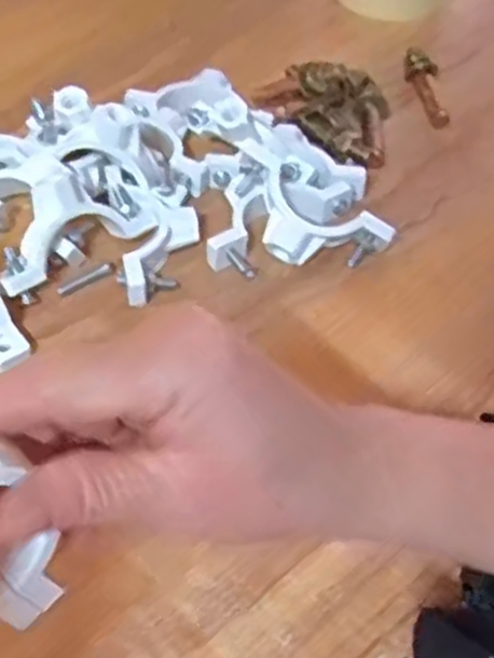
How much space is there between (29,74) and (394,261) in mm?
259

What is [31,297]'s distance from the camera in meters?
0.409

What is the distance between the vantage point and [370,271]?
44.1 cm

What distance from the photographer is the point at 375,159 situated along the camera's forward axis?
0.485 metres

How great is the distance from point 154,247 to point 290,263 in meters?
0.071

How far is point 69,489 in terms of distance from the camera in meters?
0.205

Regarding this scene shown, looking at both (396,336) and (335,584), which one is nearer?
(335,584)

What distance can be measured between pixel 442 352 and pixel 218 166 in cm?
16.0

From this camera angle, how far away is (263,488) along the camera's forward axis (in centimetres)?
22.7

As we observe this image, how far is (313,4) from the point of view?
627 mm

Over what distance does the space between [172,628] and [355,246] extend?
22.1 cm

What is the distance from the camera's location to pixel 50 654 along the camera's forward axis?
0.995 ft

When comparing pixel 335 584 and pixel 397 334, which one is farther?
pixel 397 334

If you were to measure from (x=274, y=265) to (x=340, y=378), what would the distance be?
0.074 meters

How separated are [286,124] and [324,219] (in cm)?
7.3

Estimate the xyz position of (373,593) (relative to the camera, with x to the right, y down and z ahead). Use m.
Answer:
(0.050, 0.104, 0.326)

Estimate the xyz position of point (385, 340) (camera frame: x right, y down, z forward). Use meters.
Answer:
(0.069, 0.006, 0.414)

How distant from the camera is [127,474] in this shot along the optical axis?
8.40 inches

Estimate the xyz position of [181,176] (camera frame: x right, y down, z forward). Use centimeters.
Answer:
(-3.6, -8.4, 46.0)

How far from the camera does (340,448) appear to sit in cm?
24.2
